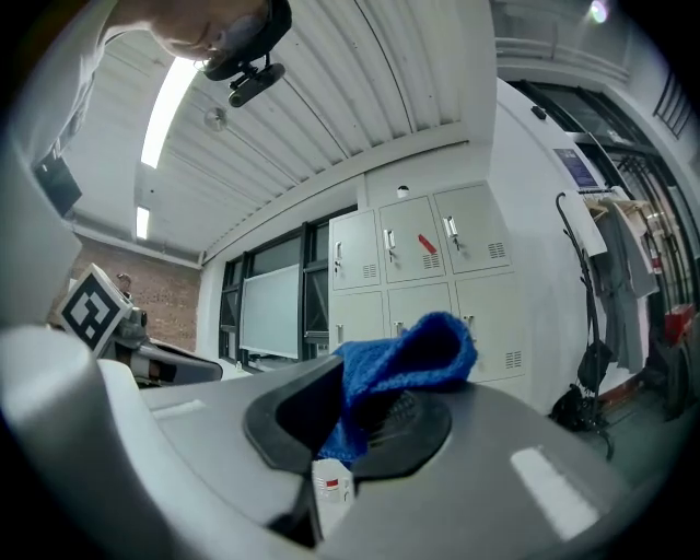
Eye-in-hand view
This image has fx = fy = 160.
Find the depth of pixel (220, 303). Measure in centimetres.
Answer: 307.5 cm
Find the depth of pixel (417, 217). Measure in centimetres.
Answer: 73.9 cm
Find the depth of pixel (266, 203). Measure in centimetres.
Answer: 216.4 cm
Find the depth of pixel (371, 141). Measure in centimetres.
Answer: 138.4 cm
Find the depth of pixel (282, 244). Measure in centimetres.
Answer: 256.4 cm
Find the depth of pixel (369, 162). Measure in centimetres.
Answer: 147.4 cm
